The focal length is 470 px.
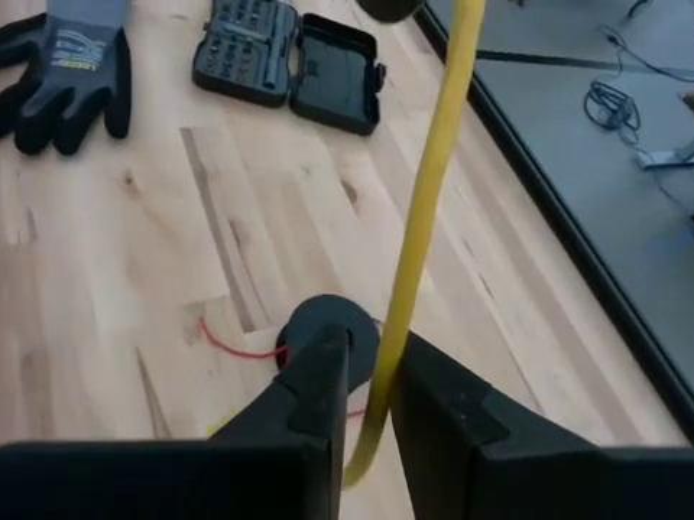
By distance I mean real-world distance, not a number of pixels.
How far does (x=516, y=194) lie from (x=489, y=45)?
7.249 feet

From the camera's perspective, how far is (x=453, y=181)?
49.8 cm

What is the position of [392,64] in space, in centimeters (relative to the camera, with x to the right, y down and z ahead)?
(5.4, -23.6, 56.9)

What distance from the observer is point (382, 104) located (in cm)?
52.0

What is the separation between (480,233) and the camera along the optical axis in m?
0.471

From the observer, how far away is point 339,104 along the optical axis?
1.589 feet

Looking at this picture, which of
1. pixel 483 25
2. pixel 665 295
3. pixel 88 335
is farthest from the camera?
pixel 483 25

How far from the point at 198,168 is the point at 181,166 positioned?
0.014 meters

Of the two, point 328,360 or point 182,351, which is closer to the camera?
point 328,360

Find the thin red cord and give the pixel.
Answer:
[240,354]

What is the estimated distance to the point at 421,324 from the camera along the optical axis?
1.268ft

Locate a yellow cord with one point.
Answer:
(417, 260)

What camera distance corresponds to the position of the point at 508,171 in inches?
21.36

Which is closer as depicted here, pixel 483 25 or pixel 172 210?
pixel 172 210

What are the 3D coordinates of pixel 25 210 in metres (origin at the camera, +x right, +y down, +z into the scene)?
(-0.223, -0.035, 0.311)

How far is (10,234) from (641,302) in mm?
2009

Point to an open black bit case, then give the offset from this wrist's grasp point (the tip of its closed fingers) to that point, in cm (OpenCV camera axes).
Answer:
(286, 58), offset (-6.6, -22.3, 36.2)

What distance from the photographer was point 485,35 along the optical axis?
2448 mm

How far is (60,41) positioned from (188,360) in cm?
29.3

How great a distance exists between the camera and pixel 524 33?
8.637ft
